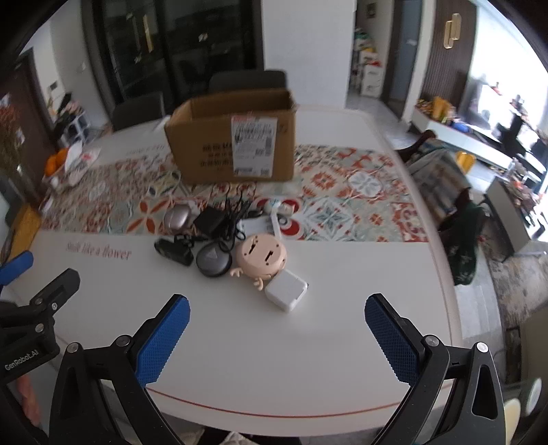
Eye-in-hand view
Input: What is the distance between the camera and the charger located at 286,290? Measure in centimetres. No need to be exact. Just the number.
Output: 26
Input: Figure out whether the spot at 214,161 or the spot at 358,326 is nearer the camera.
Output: spot at 358,326
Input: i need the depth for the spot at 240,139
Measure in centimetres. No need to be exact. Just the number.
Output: 33
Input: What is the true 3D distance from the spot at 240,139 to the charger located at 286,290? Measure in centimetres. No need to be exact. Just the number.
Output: 25
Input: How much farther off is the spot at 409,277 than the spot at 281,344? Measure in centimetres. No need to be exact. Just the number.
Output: 4
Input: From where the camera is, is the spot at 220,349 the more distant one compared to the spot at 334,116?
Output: No
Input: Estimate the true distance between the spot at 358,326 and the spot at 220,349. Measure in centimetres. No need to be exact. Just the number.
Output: 19
